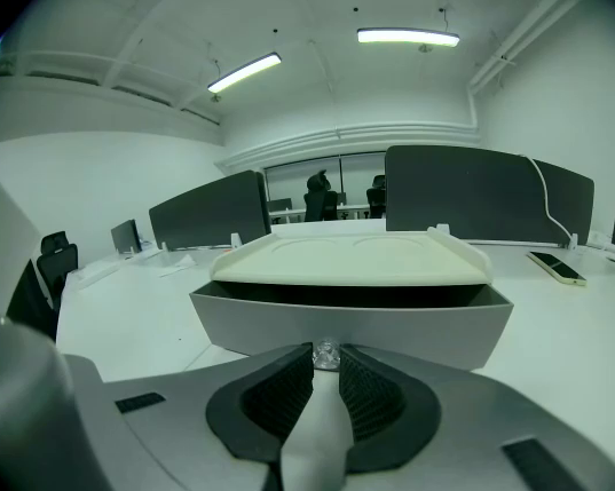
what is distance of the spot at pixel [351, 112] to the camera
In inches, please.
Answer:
The camera is separated from the spot at pixel [351, 112] by 104.7 inches.
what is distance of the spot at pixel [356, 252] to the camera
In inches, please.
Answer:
The camera is separated from the spot at pixel [356, 252] by 6.1 inches.
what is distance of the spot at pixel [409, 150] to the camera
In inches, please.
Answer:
The camera is separated from the spot at pixel [409, 150] by 13.3 inches.
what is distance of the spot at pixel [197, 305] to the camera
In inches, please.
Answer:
The camera is separated from the spot at pixel [197, 305] by 5.4 inches.
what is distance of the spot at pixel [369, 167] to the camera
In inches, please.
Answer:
The camera is separated from the spot at pixel [369, 167] by 125.1 inches.
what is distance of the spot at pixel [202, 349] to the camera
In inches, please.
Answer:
The camera is separated from the spot at pixel [202, 349] by 6.0 inches.
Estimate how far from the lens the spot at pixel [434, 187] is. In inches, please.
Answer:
The range from the camera to the spot at pixel [434, 187] is 13.4 inches.
